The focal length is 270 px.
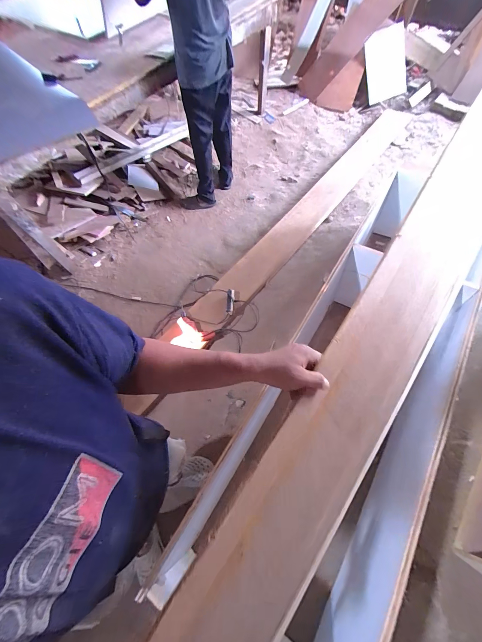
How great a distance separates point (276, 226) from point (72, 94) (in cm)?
150.9

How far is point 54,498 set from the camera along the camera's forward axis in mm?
244

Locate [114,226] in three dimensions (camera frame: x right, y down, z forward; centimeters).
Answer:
(-100.7, -75.6, 217.9)

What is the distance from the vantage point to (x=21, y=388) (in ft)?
0.737

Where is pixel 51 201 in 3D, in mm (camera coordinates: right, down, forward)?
(-1532, -970, 2217)

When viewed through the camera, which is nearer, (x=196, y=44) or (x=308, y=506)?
(x=308, y=506)

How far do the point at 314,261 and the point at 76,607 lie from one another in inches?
75.79

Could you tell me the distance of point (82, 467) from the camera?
0.274 meters

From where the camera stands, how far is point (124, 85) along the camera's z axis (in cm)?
170.4

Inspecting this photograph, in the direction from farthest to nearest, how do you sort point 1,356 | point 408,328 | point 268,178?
point 268,178
point 408,328
point 1,356

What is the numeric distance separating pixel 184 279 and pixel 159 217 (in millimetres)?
790

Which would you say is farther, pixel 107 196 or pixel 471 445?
pixel 107 196

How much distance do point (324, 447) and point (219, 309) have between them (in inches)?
49.60

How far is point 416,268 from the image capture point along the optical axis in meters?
0.772

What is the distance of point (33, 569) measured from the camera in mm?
242

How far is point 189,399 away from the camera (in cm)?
153.0

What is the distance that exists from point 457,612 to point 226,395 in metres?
1.262

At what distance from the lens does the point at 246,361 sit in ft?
1.484

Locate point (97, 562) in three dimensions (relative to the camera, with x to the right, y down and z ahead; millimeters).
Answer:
(-175, 295, 332)

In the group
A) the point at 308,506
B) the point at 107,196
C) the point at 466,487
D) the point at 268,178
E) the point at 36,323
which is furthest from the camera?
the point at 268,178

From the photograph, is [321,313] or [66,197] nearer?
[321,313]

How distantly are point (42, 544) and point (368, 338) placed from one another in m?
0.598

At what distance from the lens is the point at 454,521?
120.7 cm
